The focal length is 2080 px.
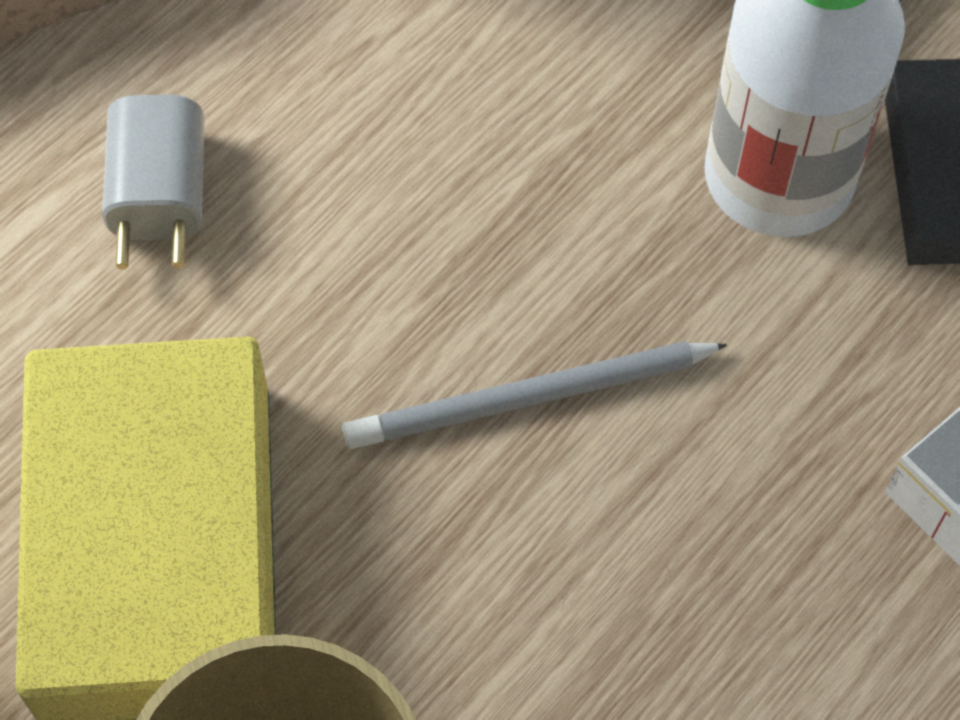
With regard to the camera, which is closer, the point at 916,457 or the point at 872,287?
the point at 916,457

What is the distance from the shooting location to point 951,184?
71.4cm

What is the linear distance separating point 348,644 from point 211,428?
81 millimetres

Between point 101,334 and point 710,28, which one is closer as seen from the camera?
point 101,334

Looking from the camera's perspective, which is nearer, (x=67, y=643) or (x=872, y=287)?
(x=67, y=643)

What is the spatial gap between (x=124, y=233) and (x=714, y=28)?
228 millimetres

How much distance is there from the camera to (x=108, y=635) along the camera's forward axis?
619 millimetres

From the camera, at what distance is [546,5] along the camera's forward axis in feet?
2.514

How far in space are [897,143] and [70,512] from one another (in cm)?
31.2

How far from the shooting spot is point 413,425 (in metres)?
0.684

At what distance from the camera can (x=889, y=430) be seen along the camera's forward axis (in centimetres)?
69.2

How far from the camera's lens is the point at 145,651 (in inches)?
24.28

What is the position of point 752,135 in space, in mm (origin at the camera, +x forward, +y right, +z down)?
(677, 89, -73)

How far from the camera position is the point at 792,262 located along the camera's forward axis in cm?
72.0

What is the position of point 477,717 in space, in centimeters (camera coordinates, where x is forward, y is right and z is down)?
(64.9, -0.1, 11.2)

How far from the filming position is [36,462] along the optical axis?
0.643 meters

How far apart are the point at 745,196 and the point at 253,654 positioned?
251 millimetres
